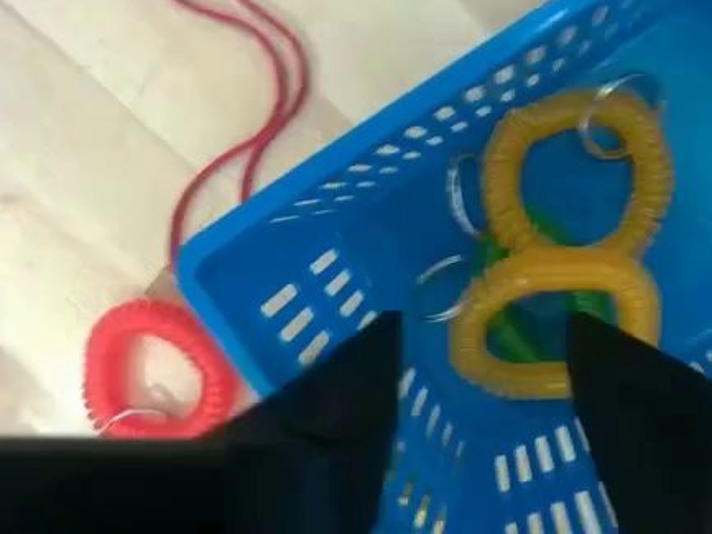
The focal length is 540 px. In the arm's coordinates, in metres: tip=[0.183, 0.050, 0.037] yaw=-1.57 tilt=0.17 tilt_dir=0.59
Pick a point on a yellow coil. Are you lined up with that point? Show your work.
Yellow coil: pixel (545, 268)
Going straight down, the gripper lands at: (487, 298)
Error right in the picture ≈ 0.013 m
Error up in the picture ≈ 0.008 m
Picture right, in the arm's axes = (cos(yaw), sin(yaw)) = (cos(-1.57), sin(-1.57)) = (0.001, -1.000)
Picture up, in the arm's axes = (-sin(yaw), cos(yaw)) = (1.000, 0.001)
Move = error right × picture right + error up × picture up = 0.013 × (0.001, -1.000) + 0.008 × (1.000, 0.001) = (0.008, -0.013) m
New position = tip + move = (0.183, 0.050) + (0.008, -0.013) = (0.191, 0.037) m
Length of the move = √(0.008² + (-0.013)²) = 0.015 m
Lined up (within 0.02 m)? 0.015 < 0.02, so yes
